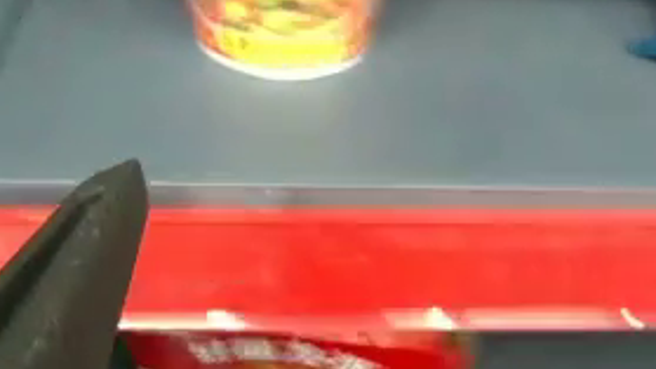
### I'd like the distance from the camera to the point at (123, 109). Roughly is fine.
Around 27 centimetres

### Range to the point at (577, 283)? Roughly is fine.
Around 25 centimetres

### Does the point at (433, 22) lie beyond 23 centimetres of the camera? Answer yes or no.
Yes

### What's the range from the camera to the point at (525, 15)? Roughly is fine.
Around 32 centimetres

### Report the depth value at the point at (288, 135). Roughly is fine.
Around 27 centimetres

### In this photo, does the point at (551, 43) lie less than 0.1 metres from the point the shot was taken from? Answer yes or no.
No

